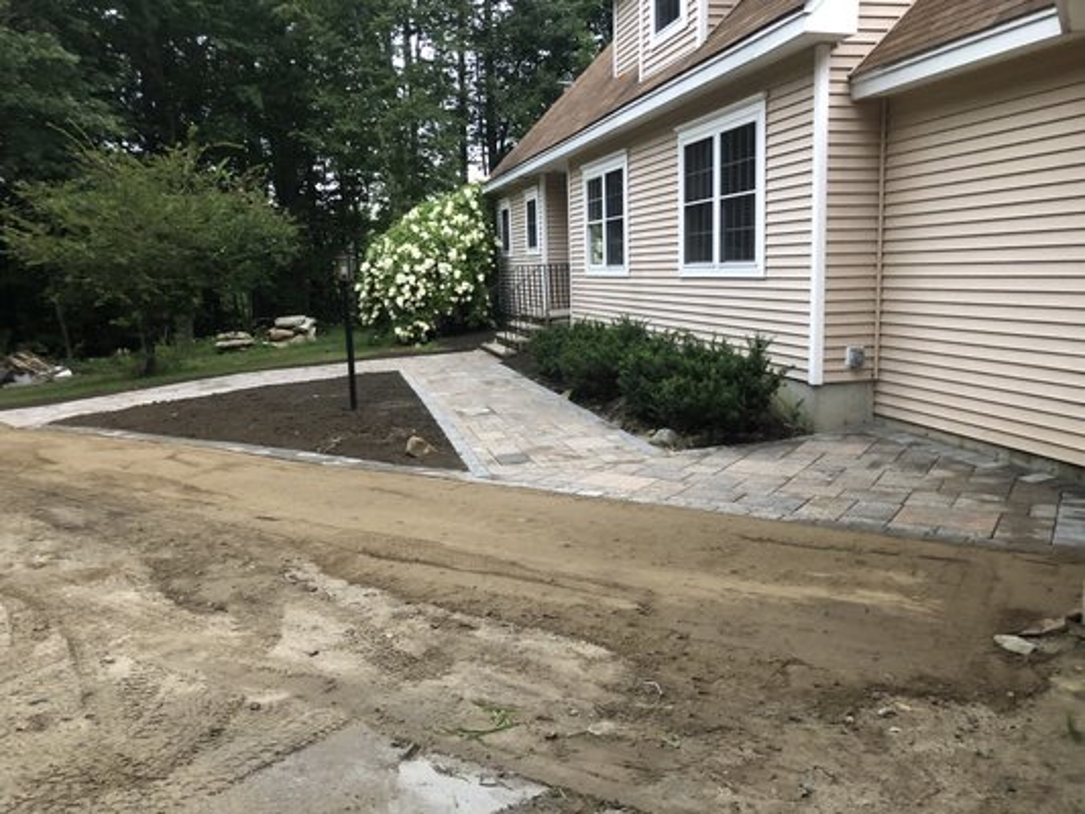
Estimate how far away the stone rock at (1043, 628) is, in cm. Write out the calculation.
Opposite edges: (1019, 635), (1068, 620)
Physical size ≈ 21.0 cm
Apparent size = sqrt((1068 - 1019)^2 + (635 - 620)^2) = 51 px
Focal length ≈ 850 px
Depth = focal length * physical size / apparent size = 850 * 21.0 / 51 = 350.0 cm
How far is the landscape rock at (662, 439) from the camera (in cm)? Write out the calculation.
Opposite edges: (650, 434), (680, 442)
Physical size ≈ 27.8 cm
Apparent size = sqrt((680 - 650)^2 + (442 - 434)^2) = 31 px
Depth = focal length * physical size / apparent size = 850 * 27.8 / 31 = 762.3 cm
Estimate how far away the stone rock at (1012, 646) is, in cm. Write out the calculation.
Opposite edges: (993, 638), (1035, 650)
Physical size ≈ 17.4 cm
Apparent size = sqrt((1035 - 993)^2 + (650 - 638)^2) = 44 px
Depth = focal length * physical size / apparent size = 850 * 17.4 / 44 = 336.1 cm
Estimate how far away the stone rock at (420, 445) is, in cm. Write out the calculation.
Opposite edges: (404, 449), (436, 449)
Physical size ≈ 28.9 cm
Apparent size = 436 - 404 = 32 px
Depth = focal length * physical size / apparent size = 850 * 28.9 / 32 = 767.7 cm
